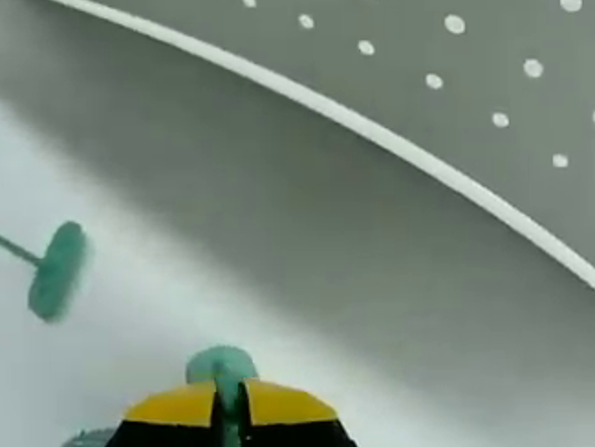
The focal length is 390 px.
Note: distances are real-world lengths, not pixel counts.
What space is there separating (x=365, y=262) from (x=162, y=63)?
0.144 meters

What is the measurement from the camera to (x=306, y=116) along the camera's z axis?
17.2 centimetres

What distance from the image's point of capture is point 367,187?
16.0cm

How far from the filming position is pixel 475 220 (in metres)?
0.154

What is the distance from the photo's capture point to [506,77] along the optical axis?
98mm

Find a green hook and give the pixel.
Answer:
(220, 376)

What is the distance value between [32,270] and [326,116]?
0.154 metres

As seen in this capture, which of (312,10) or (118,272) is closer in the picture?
(312,10)

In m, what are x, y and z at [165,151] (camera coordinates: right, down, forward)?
(-0.059, -0.033, 0.167)

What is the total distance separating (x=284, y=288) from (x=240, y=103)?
0.290 feet

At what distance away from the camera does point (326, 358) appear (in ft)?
0.451

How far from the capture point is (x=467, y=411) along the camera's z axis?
5.06 inches

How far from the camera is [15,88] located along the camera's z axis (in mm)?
187

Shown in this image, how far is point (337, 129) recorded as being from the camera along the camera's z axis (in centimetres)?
16.9

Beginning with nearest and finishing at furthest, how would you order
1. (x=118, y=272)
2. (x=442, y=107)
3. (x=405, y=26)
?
(x=405, y=26)
(x=442, y=107)
(x=118, y=272)

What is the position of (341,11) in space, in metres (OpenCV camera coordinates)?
(0.017, -0.069, 0.115)

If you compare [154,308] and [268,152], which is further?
[268,152]

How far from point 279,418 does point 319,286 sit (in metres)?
0.067
